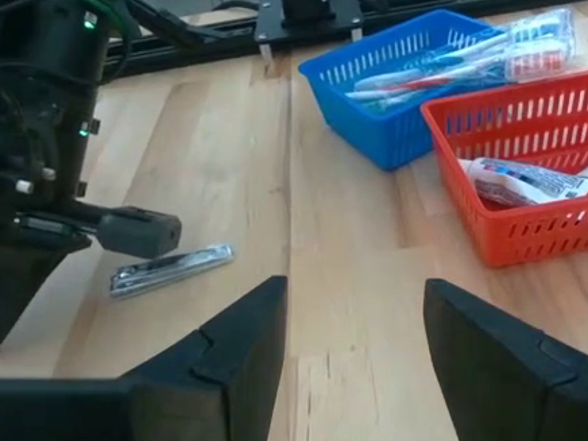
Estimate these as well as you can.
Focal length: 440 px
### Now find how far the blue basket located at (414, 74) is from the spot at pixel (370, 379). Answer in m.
The distance is about 0.223 metres.

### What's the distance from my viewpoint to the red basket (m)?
Close to 0.299 metres.

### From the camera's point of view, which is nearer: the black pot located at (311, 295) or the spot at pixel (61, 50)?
I don't see any black pot in this image.

